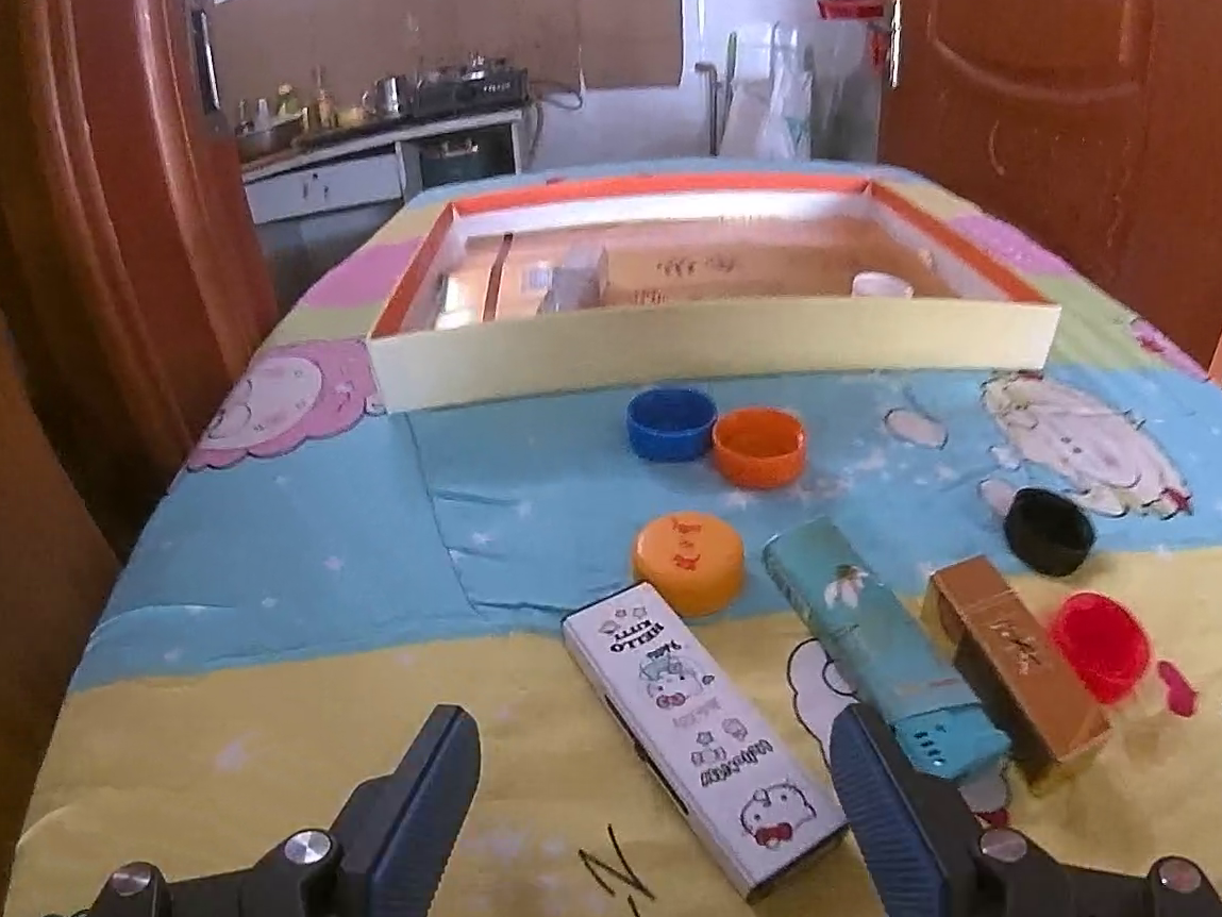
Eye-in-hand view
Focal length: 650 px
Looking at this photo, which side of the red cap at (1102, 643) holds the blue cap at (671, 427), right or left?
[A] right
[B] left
[B]
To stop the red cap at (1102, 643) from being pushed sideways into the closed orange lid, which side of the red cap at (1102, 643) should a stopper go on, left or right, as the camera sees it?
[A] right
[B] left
[B]
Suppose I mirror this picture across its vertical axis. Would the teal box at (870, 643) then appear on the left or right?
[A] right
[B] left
[B]
